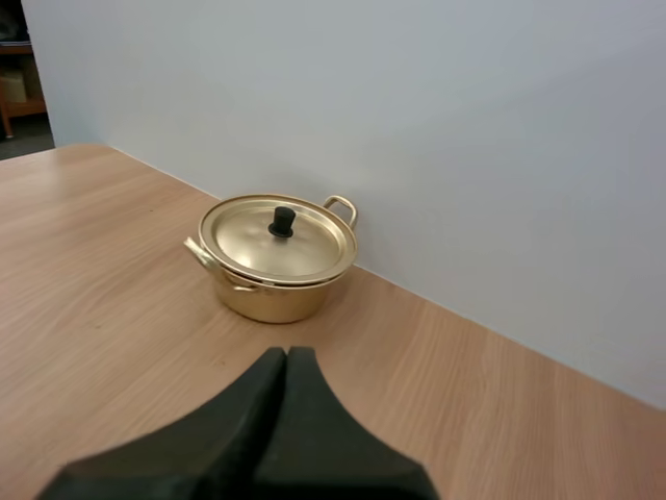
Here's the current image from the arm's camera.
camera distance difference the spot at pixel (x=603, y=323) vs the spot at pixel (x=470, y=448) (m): 0.08
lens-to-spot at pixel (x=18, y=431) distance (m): 0.29
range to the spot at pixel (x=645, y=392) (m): 0.45
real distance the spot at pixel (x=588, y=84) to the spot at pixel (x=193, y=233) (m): 0.46
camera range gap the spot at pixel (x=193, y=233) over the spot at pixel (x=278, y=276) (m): 0.15
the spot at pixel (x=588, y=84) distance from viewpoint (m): 0.35
